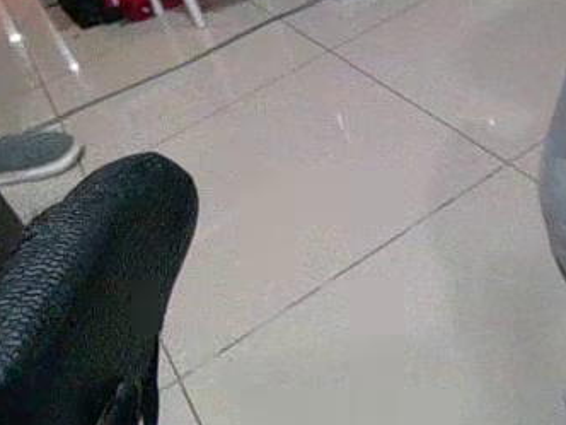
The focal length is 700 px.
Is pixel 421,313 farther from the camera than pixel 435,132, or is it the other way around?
pixel 435,132
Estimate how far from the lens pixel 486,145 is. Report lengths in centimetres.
107.0 cm
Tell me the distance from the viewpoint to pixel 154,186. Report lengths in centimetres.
9.0 cm
